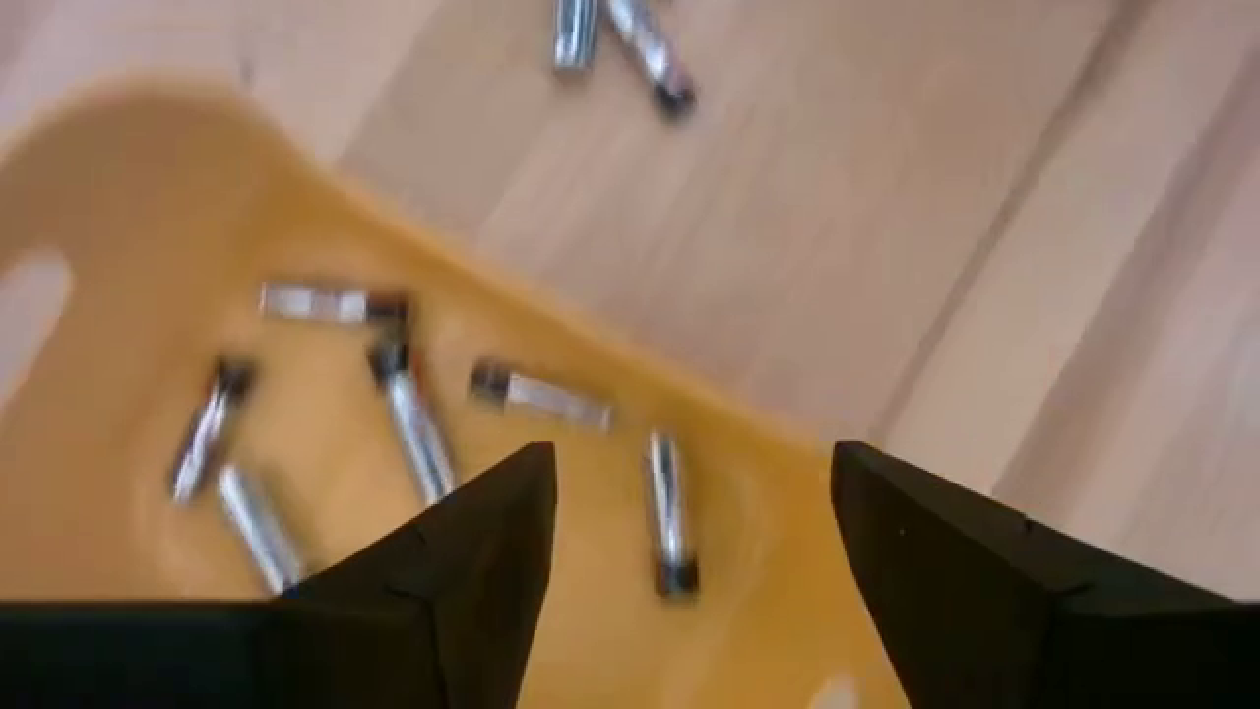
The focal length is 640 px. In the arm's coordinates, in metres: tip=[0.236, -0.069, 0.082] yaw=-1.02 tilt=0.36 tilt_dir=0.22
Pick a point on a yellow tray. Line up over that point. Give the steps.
Yellow tray: pixel (160, 188)
Where the gripper would land: (634, 421)
Offset right in the image ≈ -0.140 m
Offset up in the image ≈ 0.070 m
Image right, in the arm's axes = (cos(yaw), sin(yaw)) = (cos(-1.02), sin(-1.02)) = (0.523, -0.852)
Image up, in the arm's axes = (-sin(yaw), cos(yaw)) = (0.852, 0.523)
Move = offset right * image right + offset up * image up = -0.140 * (0.523, -0.852) + 0.070 * (0.852, 0.523) = (-0.014, 0.156) m
Goal = tip + move = (0.236, -0.069) + (-0.014, 0.156) = (0.222, 0.087) m
Length of the move = sqrt((-0.014)^2 + 0.156^2) = 0.157 m
Already lined up (within 0.02 m)? 0.157 >= 0.02, so no
